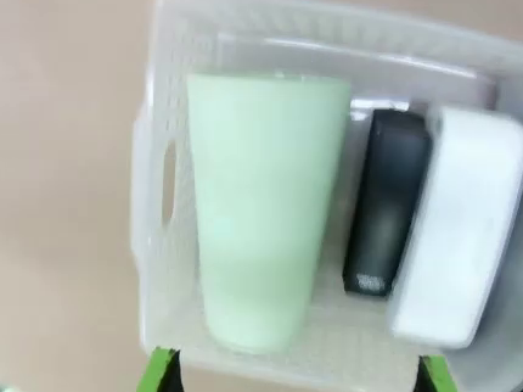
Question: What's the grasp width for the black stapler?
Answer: 3.3 centimetres

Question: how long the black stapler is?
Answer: 10.8 centimetres

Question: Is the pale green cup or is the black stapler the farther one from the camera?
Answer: The black stapler

